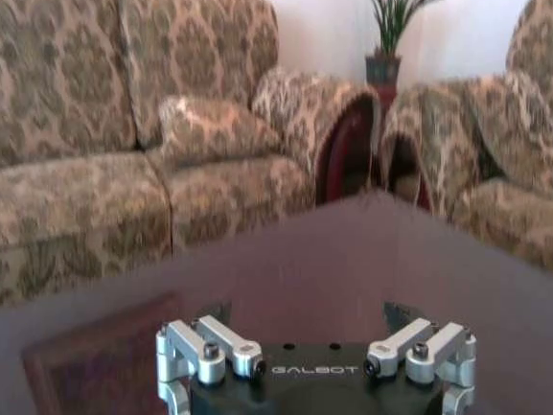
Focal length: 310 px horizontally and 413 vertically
[request] At what distance from the camera does the spot at pixel (x=397, y=164) appear? [cm]
[reply] Approx. 119.7 centimeters
[request] What's the depth to the spot at pixel (x=98, y=295)? [cm]
[reply] Approx. 50.8 centimeters
[request] Say which is more distant from the camera: the spot at pixel (x=421, y=28) or the spot at pixel (x=447, y=278).
[reply] The spot at pixel (x=421, y=28)
[request] How far is the spot at pixel (x=447, y=278) away from the spot at pixel (x=421, y=28)? [cm]
[reply] Approx. 254.8 centimeters
[request] How far does the spot at pixel (x=315, y=212) lie from the point of view of this shot? [cm]
[reply] Approx. 72.3 centimeters
